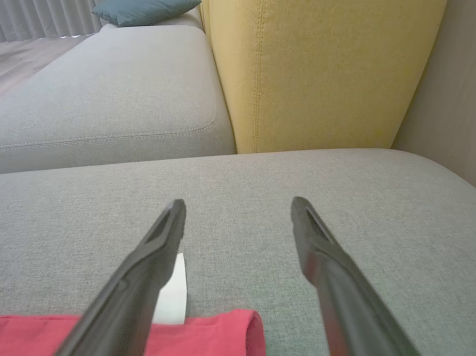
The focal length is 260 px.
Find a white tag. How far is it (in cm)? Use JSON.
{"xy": [173, 292], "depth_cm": 19.6}
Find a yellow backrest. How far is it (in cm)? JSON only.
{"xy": [319, 52], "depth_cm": 37.6}
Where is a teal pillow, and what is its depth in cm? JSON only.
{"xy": [144, 5], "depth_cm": 131.9}
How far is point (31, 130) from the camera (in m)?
0.486
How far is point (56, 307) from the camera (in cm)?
18.7
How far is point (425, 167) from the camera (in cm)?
35.9
